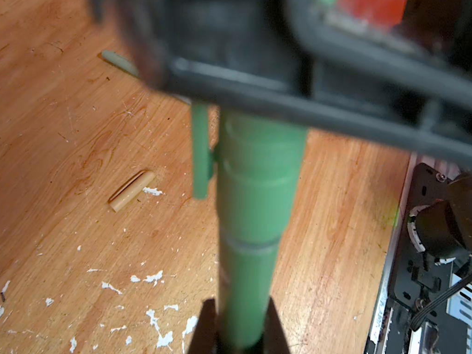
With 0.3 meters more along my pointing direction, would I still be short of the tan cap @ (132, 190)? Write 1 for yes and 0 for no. 0
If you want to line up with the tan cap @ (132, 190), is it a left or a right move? left
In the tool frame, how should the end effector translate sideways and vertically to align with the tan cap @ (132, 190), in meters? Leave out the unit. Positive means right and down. -0.112, 0.125
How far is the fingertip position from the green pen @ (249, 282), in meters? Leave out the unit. 0.040
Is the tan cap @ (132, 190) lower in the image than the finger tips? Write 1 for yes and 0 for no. 0
